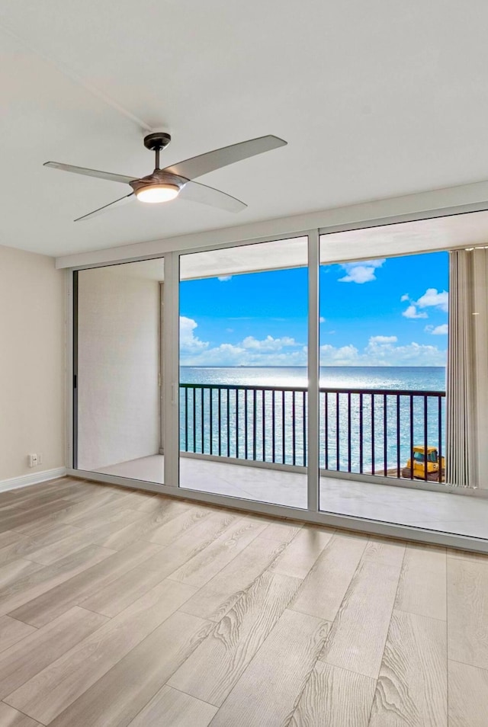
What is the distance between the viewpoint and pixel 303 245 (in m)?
3.61

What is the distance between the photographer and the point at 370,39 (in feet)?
5.05

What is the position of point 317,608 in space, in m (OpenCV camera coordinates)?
(0.39, 1.30, 2.26)

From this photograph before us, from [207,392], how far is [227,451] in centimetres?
58

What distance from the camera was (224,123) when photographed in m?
2.06

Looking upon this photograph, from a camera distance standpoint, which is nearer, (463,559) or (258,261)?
(463,559)

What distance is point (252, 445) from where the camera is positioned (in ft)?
12.4

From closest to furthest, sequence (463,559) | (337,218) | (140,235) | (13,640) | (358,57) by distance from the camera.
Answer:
1. (358,57)
2. (13,640)
3. (463,559)
4. (337,218)
5. (140,235)

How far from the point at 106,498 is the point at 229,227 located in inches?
110

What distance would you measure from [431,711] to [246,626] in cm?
86

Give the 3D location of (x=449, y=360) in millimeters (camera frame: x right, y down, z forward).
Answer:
(1495, -25, 3094)

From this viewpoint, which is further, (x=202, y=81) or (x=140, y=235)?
(x=140, y=235)

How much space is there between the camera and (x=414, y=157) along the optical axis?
2.47 meters

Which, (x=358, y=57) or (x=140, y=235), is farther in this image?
(x=140, y=235)

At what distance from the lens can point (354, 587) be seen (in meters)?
2.47

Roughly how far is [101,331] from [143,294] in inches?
27.5

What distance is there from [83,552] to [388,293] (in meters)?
2.87

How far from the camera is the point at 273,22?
1.45 m

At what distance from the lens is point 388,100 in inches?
75.2

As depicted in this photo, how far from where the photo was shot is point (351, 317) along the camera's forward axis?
11.1 feet

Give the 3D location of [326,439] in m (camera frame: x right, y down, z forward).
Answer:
(0.68, 0.63, 3.52)

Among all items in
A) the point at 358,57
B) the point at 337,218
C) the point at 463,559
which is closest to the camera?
the point at 358,57

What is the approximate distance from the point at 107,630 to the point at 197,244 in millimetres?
3101
